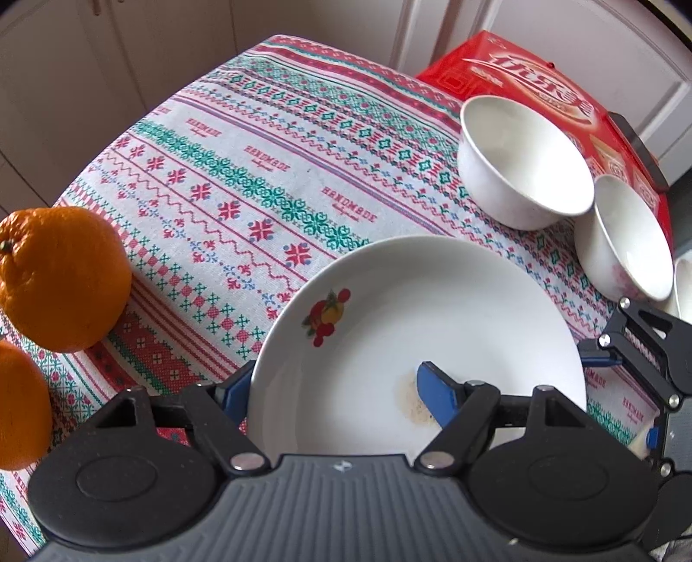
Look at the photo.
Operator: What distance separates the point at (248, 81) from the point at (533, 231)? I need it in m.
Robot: 0.283
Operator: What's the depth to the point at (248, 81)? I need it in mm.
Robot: 250
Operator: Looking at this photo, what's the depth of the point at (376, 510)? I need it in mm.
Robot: 47
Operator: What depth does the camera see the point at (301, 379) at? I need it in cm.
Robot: 14.1
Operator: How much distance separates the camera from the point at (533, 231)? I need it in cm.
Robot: 21.3
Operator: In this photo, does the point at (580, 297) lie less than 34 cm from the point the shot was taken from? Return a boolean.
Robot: true
